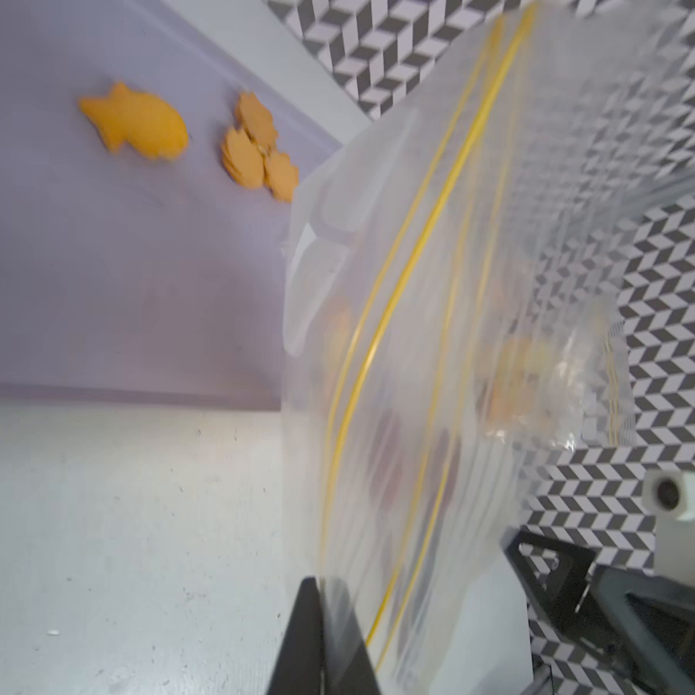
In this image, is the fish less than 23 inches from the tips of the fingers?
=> yes
